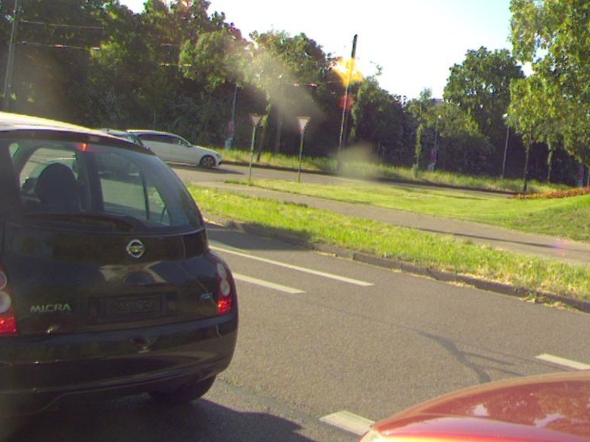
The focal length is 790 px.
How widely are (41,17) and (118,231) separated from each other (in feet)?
223

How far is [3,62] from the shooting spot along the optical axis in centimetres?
6825

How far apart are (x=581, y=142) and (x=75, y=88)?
48.7 m

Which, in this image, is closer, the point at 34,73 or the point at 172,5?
the point at 34,73

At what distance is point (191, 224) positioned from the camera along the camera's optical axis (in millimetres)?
4565

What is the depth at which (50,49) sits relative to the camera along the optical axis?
6735 centimetres

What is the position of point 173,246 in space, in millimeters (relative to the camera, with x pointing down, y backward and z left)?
(120, -4240, 598)

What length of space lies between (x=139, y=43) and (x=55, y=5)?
31.1ft

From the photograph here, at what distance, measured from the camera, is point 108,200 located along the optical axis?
4161mm

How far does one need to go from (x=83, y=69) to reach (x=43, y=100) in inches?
224

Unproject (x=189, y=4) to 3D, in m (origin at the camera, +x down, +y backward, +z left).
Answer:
(-20.25, -78.90, 9.91)

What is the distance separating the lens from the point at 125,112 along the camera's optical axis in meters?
75.1

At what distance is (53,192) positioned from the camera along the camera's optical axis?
500 centimetres

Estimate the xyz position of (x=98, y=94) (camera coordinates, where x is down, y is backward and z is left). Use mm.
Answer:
(-10942, -74751, 16984)

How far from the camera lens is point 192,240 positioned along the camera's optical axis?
444 cm

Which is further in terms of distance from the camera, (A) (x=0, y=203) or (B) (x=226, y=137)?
(B) (x=226, y=137)

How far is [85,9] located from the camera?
74924mm

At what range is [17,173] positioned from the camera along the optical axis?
3.98 meters

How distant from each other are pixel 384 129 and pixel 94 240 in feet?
251

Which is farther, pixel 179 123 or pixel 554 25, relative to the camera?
pixel 179 123

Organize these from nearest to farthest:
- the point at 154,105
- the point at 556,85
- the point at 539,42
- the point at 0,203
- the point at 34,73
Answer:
the point at 0,203 < the point at 556,85 < the point at 539,42 < the point at 34,73 < the point at 154,105

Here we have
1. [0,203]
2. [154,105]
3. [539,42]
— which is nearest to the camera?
[0,203]

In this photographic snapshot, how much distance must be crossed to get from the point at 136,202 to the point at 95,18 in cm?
7072
